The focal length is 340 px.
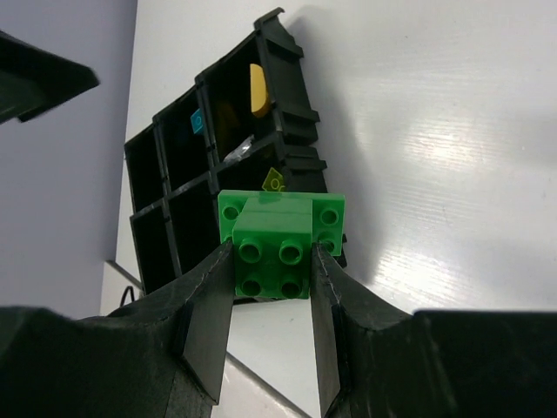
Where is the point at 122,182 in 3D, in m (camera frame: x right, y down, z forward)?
(-0.384, -0.058, 0.800)

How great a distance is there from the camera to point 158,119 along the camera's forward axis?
0.52 metres

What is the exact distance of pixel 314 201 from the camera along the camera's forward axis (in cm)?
17.3

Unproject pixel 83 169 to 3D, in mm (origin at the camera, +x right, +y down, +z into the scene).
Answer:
(-461, -86, 774)

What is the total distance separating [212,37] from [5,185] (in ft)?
1.69

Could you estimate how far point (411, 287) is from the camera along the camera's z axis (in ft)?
1.14

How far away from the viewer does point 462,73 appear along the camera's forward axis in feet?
1.02

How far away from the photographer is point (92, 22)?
730mm

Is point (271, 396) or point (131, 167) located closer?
point (271, 396)

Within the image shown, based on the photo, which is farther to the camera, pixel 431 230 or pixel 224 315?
pixel 431 230

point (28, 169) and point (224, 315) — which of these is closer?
point (224, 315)

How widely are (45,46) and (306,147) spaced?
637 millimetres

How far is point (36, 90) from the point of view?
195mm

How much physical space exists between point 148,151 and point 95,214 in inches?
11.73

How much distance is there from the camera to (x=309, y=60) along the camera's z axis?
0.43m

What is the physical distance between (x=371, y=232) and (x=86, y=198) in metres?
0.70

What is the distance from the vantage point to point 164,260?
1.960ft

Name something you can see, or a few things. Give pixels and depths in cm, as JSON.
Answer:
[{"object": "tray", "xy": [296, 131], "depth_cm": 38.2}]
